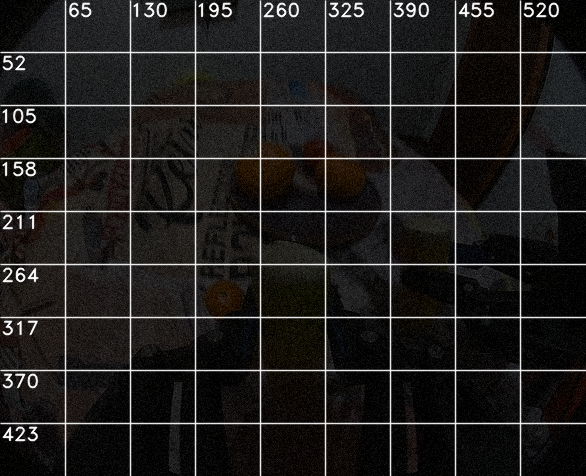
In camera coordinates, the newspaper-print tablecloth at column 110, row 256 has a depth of 169 mm.
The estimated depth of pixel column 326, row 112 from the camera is 460 mm.
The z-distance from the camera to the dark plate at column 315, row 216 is 264 mm.
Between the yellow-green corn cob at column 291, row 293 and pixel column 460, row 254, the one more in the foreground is the yellow-green corn cob at column 291, row 293.
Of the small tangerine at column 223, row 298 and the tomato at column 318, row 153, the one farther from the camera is the tomato.
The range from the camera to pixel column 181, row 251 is 213 mm.
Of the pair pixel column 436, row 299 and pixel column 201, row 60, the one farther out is pixel column 201, row 60.
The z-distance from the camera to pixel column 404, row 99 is 1495 mm.
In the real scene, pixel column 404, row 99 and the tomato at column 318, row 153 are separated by 1844 mm, point to point.
